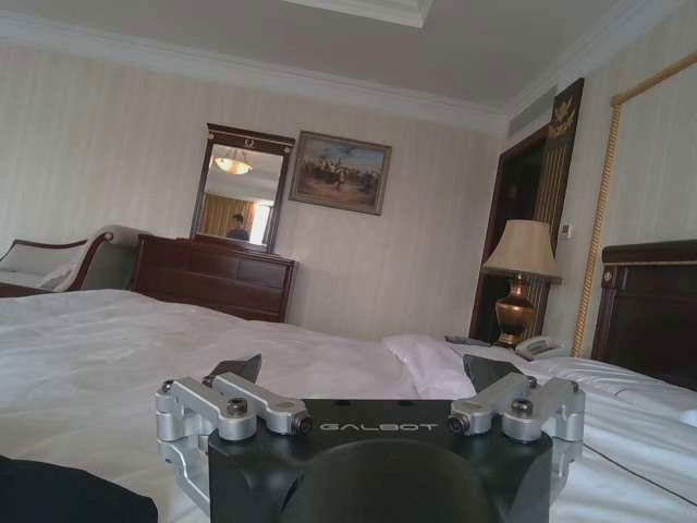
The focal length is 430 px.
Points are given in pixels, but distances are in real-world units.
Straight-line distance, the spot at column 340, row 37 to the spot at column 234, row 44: 92 cm.
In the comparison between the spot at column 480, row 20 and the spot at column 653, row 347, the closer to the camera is the spot at column 653, row 347.
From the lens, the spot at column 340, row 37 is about 302 cm away.
